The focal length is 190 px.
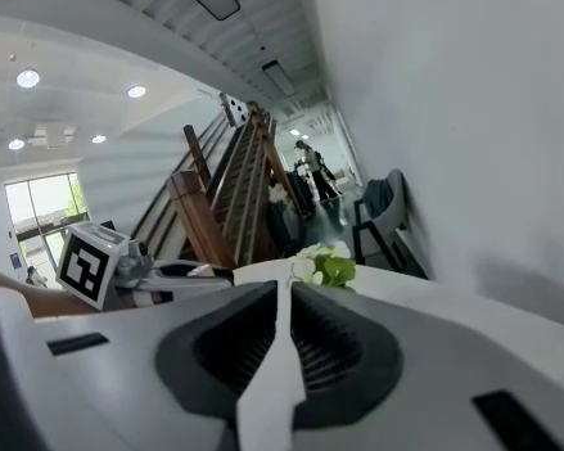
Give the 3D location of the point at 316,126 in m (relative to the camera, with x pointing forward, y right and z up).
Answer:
(4.388, 0.880, 2.465)

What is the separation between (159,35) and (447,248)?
93.37 inches

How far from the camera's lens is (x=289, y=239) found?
2.589m

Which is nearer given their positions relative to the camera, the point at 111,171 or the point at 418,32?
the point at 418,32

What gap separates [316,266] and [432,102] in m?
0.539

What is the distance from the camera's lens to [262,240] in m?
2.244

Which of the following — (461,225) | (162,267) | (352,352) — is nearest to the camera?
(352,352)

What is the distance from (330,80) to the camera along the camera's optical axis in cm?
205.2

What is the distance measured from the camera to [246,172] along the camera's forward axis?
6.965ft

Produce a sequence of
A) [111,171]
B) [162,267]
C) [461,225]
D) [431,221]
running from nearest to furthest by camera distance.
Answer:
[162,267] < [461,225] < [431,221] < [111,171]

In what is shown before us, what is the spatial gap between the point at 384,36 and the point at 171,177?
4.351ft

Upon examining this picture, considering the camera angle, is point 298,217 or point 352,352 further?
point 298,217

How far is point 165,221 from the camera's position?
253.2 centimetres

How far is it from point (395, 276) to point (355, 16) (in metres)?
0.968

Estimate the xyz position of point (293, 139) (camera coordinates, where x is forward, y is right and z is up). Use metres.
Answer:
(4.335, 0.277, 2.061)

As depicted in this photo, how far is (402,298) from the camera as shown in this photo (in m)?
0.315

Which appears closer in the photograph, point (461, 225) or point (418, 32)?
point (418, 32)

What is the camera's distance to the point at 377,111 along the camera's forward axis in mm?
914

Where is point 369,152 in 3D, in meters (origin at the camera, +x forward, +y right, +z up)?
(1.704, 0.867, 0.697)

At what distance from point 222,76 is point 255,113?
898 mm

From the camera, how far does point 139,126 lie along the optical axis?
2.379 meters

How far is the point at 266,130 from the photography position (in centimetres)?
288.9

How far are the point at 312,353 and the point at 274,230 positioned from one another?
241.9 cm
